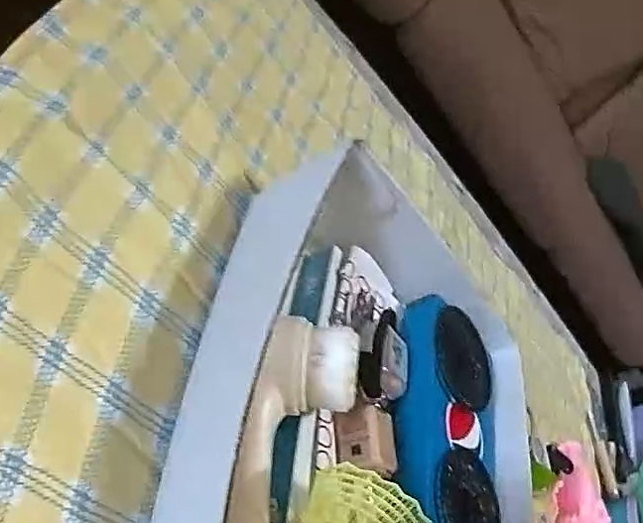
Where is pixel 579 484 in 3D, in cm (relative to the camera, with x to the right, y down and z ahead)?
(25.3, 21.9, 53.7)

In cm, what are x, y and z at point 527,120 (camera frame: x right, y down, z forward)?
(40.1, -29.6, 117.3)

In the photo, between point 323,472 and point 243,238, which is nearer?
point 323,472

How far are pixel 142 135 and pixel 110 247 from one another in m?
0.066

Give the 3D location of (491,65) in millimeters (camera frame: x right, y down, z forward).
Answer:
(302, -379, 1092)

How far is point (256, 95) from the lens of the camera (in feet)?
1.259

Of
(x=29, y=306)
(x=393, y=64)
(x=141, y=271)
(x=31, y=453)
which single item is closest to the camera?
(x=31, y=453)

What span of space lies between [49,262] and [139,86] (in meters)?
0.114

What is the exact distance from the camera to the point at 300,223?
0.253 m

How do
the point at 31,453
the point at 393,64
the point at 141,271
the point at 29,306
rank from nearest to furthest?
the point at 31,453
the point at 29,306
the point at 141,271
the point at 393,64

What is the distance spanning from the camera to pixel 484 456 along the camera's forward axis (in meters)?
0.336

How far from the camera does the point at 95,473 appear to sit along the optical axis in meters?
0.207

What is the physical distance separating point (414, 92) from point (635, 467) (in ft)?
2.406

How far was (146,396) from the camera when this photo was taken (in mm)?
240

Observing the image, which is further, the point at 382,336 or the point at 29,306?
the point at 382,336

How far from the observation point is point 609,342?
152.8cm

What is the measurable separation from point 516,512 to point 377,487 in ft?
0.483

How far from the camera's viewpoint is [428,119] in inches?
43.24

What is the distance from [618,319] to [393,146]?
120.0 centimetres

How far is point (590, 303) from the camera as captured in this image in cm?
141.8

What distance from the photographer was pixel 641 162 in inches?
64.85

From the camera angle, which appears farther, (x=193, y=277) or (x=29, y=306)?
(x=193, y=277)

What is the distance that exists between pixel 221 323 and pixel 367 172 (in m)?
0.115
